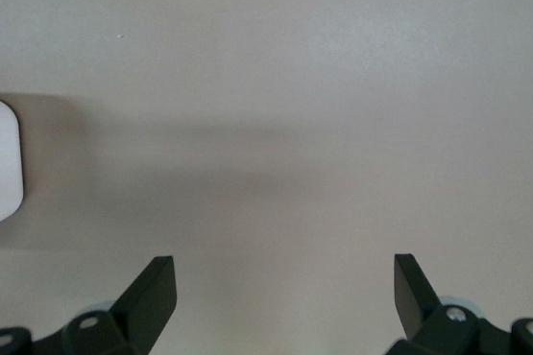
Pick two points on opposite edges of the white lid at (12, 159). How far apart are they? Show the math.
Real size ≈ 16.5 cm
Opposite edges: (12, 108), (12, 214)
Apparent size = 214 - 108 = 106 px
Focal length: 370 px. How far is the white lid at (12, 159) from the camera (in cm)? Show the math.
Distance = focal length × real size / apparent size = 370 × 16.5 / 106 = 57.6 cm
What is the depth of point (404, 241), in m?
0.614
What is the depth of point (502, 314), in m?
0.631
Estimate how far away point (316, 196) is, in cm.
60.3
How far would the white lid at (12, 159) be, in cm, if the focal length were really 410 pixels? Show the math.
Distance = focal length × real size / apparent size = 410 × 16.5 / 106 = 63.8 cm
